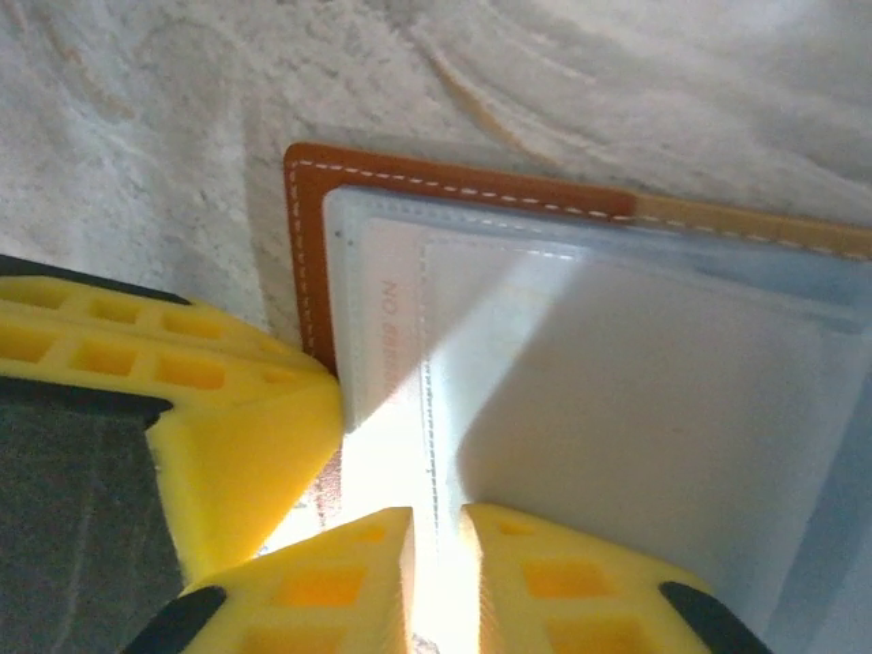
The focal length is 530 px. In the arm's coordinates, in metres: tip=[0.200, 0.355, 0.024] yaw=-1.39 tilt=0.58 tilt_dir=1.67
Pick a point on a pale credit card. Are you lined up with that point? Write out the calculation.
Pale credit card: at (387, 339)
Where the gripper would land: (456, 514)
Offset right in the picture ≈ -0.013 m
Offset up in the picture ≈ 0.032 m
Picture right, in the arm's axes = (cos(yaw), sin(yaw)) = (cos(-1.39), sin(-1.39)) = (0.180, -0.984)
Picture up, in the arm's axes = (-sin(yaw), cos(yaw)) = (0.984, 0.180)
Move = offset right × picture right + offset up × picture up = -0.013 × (0.180, -0.984) + 0.032 × (0.984, 0.180) = (0.029, 0.019) m
Target = tip + move = (0.200, 0.355) + (0.029, 0.019) = (0.229, 0.374) m
Length of the move = √(0.029² + 0.019²) = 0.035 m
Lined up (within 0.02 m)? 0.035 ≥ 0.02, so no
